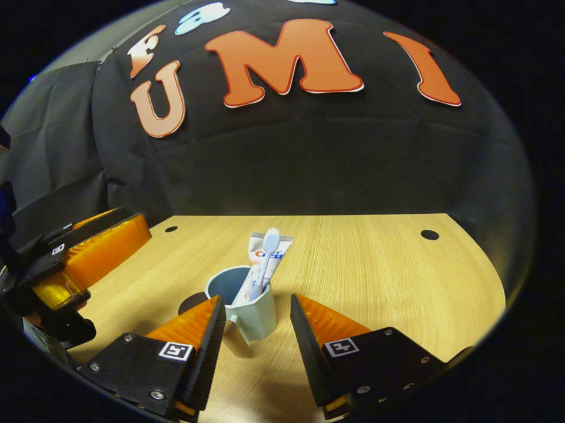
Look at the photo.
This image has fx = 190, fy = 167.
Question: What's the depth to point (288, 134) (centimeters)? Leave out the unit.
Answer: 43.9

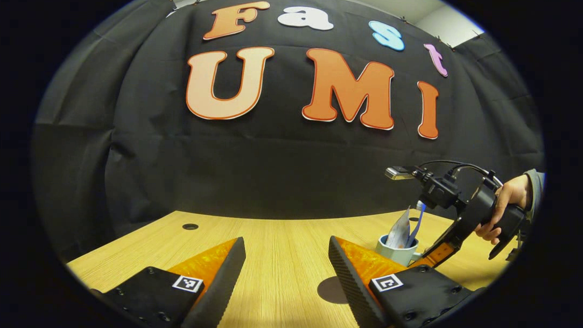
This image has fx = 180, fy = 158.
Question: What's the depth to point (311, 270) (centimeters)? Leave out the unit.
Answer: 30.2

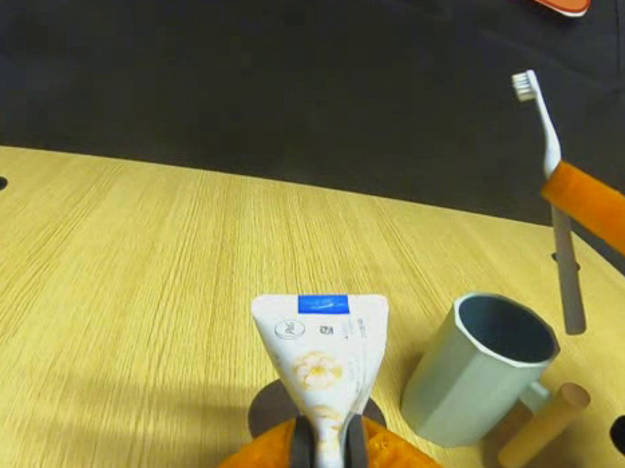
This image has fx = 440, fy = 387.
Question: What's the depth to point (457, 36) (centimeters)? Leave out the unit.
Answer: 48.8

